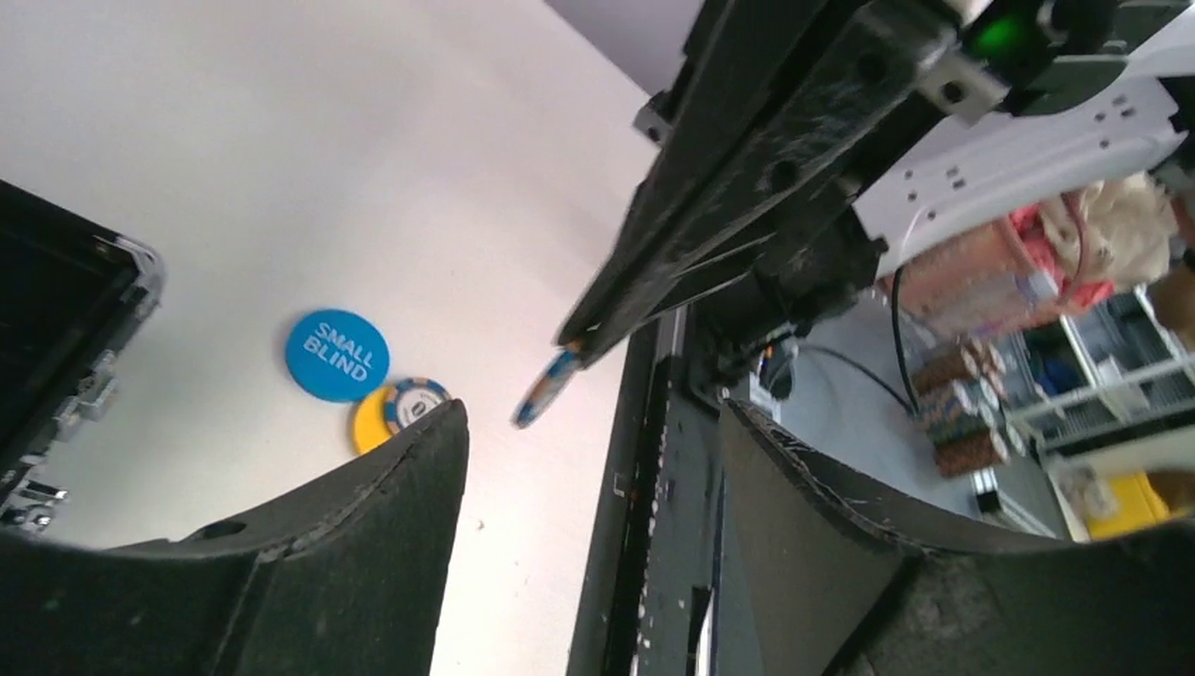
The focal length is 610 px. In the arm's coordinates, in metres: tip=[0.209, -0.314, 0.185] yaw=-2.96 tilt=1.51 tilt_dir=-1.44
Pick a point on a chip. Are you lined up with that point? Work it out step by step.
Chip: at (416, 395)
Spot straight below the gripper: (351, 565)
Error right in the picture ~ 0.011 m
Error up in the picture ~ 0.086 m
Picture right, in the arm's axes = (cos(yaw), sin(yaw)) = (cos(-2.96), sin(-2.96)) = (-0.984, -0.181)
Picture up, in the arm's axes = (-sin(yaw), cos(yaw)) = (0.181, -0.984)
Move = error right * picture right + error up * picture up = 0.011 * (-0.984, -0.181) + 0.086 * (0.181, -0.984) = (0.005, -0.087) m
New position = tip + move = (0.209, -0.314) + (0.005, -0.087) = (0.214, -0.401) m
Distance to move = sqrt(0.005**2 + (-0.087)**2) = 0.087 m
Lined up (within 0.02 m)? 0.087 >= 0.02, so no
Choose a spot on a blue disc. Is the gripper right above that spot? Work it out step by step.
Blue disc: at (337, 352)
Spot straight below the gripper: (351, 565)
Error right in the picture ~ -0.032 m
Error up in the picture ~ 0.097 m
Picture right, in the arm's axes = (cos(yaw), sin(yaw)) = (cos(-2.96), sin(-2.96)) = (-0.984, -0.181)
Picture up, in the arm's axes = (-sin(yaw), cos(yaw)) = (0.181, -0.984)
Move = error right * picture right + error up * picture up = -0.032 * (-0.984, -0.181) + 0.097 * (0.181, -0.984) = (0.049, -0.090) m
New position = tip + move = (0.209, -0.314) + (0.049, -0.090) = (0.258, -0.404) m
Distance to move = sqrt(0.049**2 + (-0.090)**2) = 0.102 m
Lined up (within 0.02 m)? 0.102 >= 0.02, so no
